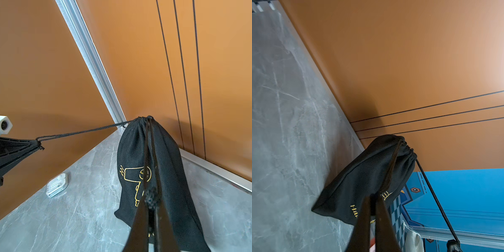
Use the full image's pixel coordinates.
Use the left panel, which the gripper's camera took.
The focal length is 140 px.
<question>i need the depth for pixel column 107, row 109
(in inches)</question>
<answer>25.4 inches</answer>
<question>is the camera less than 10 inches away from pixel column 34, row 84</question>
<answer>Nope</answer>
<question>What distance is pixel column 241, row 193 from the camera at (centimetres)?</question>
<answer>25.5 centimetres</answer>
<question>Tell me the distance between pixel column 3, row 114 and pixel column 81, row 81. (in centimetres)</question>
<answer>23.7 centimetres</answer>
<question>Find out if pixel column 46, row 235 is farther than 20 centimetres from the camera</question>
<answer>Yep</answer>
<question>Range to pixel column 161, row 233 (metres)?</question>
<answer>0.066 metres</answer>
